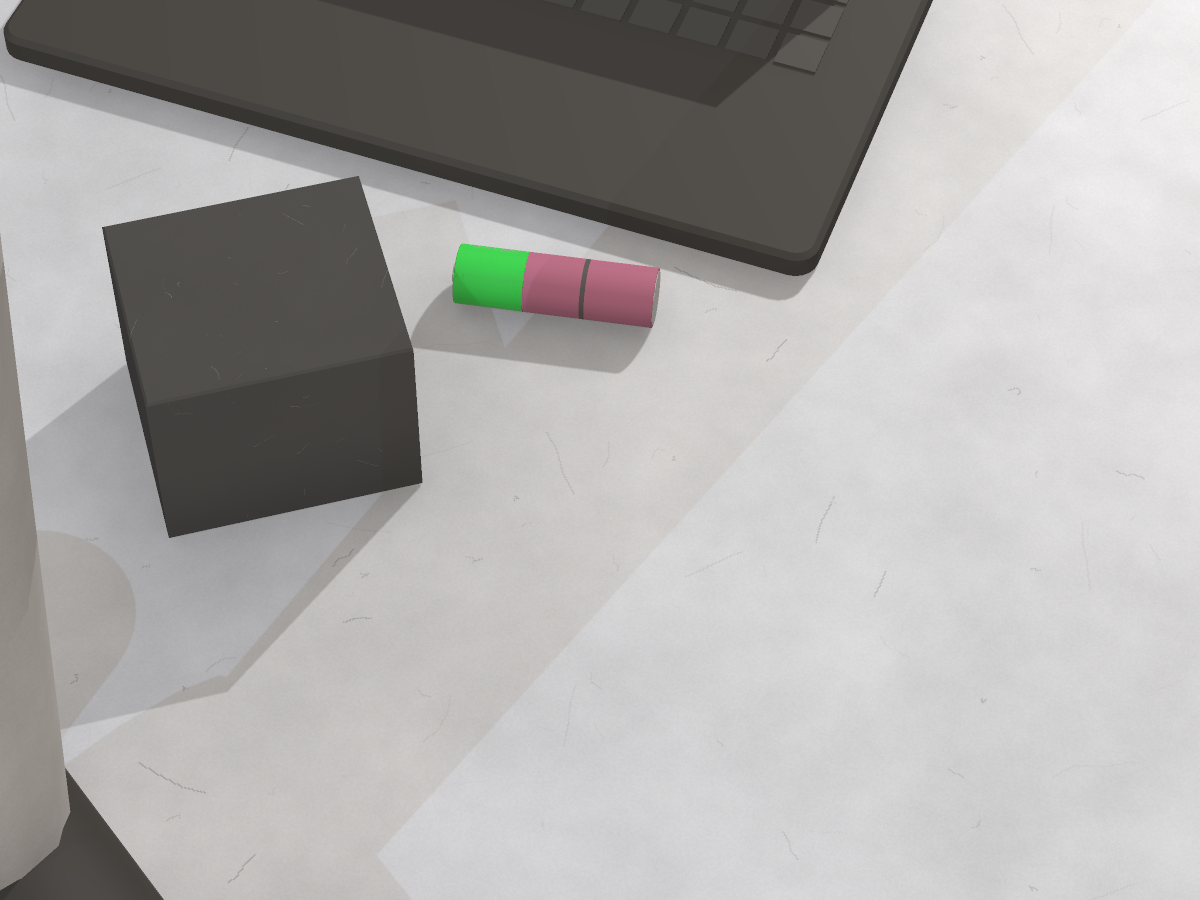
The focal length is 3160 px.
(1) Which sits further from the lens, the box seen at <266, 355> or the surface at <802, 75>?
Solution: The surface at <802, 75>
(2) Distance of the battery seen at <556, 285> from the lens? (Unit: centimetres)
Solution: About 108.8 cm
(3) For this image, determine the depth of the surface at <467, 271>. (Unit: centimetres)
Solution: About 109.1 cm
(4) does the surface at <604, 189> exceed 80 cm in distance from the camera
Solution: Yes
